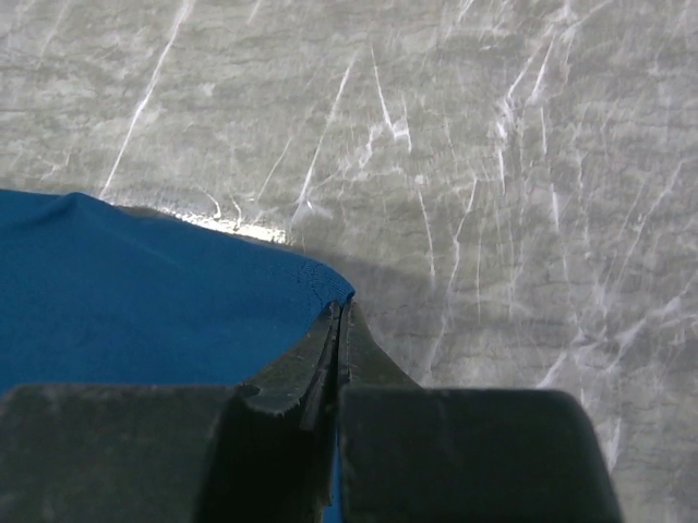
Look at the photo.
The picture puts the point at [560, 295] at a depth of 24.0 cm.
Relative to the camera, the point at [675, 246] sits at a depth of 23.5 cm.
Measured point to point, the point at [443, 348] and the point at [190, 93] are 21.6 cm apart.
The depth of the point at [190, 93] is 26.2 cm.
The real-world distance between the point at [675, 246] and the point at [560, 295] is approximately 6.8 cm.
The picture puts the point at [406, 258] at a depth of 24.8 cm.
